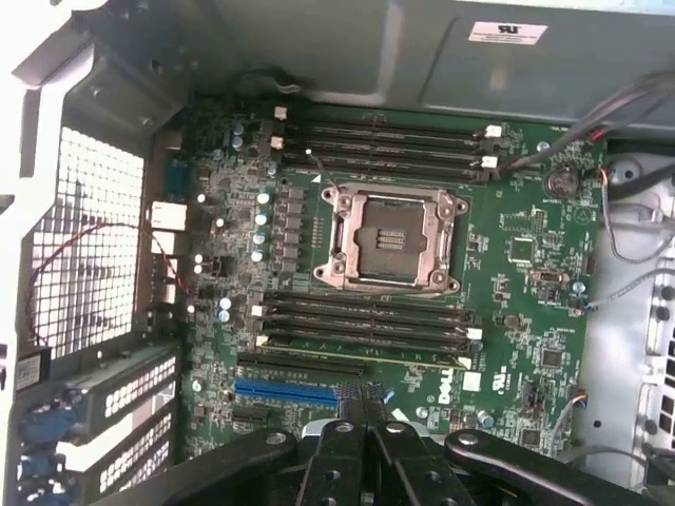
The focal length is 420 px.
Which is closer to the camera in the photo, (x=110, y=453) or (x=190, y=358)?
(x=110, y=453)

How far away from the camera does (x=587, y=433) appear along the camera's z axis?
0.304 metres

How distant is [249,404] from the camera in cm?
30.5

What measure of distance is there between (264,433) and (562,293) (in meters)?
0.263

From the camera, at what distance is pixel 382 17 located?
0.187 metres

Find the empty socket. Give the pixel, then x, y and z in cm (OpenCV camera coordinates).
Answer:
(386, 236), at (3.5, -1.5, 29.4)

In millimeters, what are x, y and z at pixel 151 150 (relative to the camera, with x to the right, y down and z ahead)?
(-121, -71, 271)

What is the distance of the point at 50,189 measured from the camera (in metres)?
0.169

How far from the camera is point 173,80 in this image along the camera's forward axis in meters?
0.235

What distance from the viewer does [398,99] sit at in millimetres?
280

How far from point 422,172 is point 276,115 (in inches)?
4.21

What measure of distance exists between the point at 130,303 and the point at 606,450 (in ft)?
1.148

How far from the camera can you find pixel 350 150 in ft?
0.957

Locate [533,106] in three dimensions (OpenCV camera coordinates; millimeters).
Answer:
(128, -98, 267)

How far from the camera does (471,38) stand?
0.632 feet

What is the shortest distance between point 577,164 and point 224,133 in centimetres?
25.2

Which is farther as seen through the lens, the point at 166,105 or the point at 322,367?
the point at 322,367

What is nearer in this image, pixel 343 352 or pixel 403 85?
pixel 403 85
